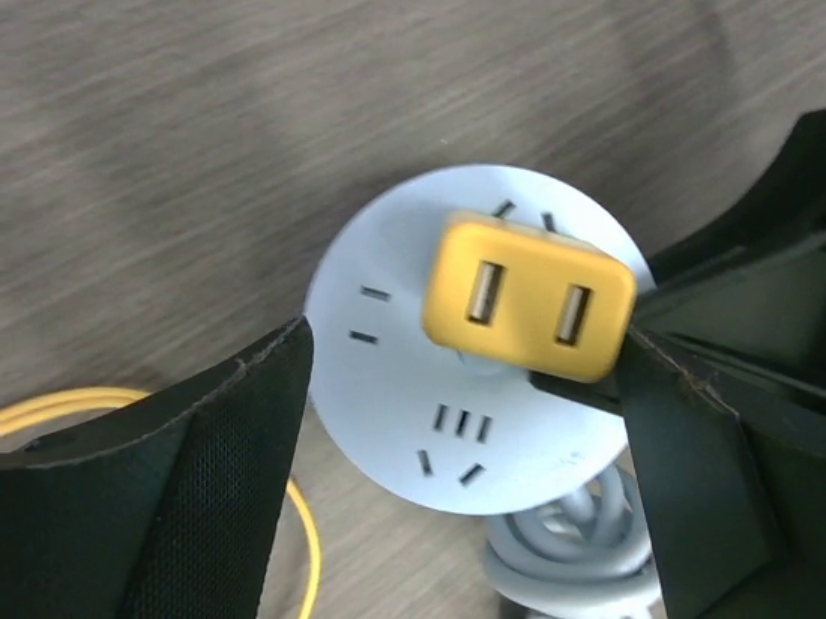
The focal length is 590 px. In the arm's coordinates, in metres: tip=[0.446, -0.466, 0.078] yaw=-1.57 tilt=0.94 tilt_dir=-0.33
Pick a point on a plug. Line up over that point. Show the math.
Plug: pixel (526, 296)
Spot straight below the gripper: (404, 314)
Offset right in the picture ≈ -0.003 m
Offset up in the picture ≈ 0.012 m
Picture right, in the arm's axes = (cos(yaw), sin(yaw)) = (cos(-1.57), sin(-1.57)) = (0.001, -1.000)
Picture up, in the arm's axes = (-sin(yaw), cos(yaw)) = (1.000, 0.001)
Move = offset right · picture right + offset up · picture up = -0.003 · (0.001, -1.000) + 0.012 · (1.000, 0.001) = (0.012, 0.003) m
Target = tip + move = (0.446, -0.466) + (0.012, 0.003) = (0.458, -0.463) m
Distance to move = √(0.012² + 0.003²) = 0.012 m
Already lined up (within 0.02 m)? 0.012 < 0.02, so yes
